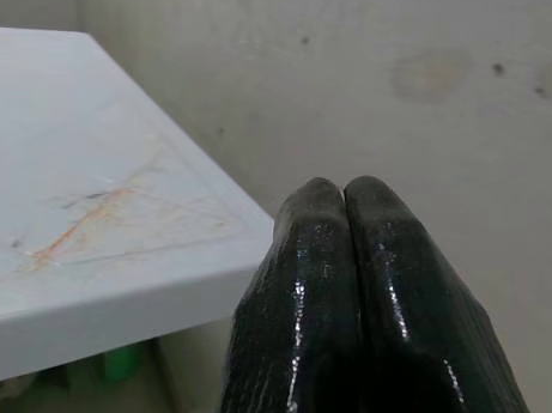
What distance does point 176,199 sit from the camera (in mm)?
398

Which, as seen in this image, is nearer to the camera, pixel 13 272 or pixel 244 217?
pixel 13 272

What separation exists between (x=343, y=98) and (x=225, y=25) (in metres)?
0.307

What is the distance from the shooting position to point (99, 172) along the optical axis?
1.366ft

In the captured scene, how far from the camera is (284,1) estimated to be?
532 millimetres

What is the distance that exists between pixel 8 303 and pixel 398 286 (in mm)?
265

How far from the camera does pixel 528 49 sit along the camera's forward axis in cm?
28.2

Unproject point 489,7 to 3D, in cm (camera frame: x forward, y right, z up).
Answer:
(30.1, 13.9, 12.9)

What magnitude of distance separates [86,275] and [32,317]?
3.8 cm

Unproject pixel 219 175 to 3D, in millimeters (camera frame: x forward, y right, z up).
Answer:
(458, -52, 29)

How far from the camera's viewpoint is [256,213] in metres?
0.405

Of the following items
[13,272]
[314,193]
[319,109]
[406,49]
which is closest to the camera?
[314,193]

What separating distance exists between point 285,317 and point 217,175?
403mm

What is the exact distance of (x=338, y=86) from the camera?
0.454 metres

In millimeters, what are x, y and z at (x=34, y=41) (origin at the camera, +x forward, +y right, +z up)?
(831, -415, 284)

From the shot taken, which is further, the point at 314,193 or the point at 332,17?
the point at 332,17

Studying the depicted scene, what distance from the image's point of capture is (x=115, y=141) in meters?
0.485

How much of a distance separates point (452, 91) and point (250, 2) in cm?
35.5

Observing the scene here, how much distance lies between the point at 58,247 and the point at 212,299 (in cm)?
10.4

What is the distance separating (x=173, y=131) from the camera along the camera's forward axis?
55.6 centimetres

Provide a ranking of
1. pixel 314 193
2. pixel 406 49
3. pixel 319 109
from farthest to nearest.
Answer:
pixel 319 109, pixel 406 49, pixel 314 193

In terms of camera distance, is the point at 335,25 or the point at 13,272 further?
the point at 335,25

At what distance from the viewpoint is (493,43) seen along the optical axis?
0.303m
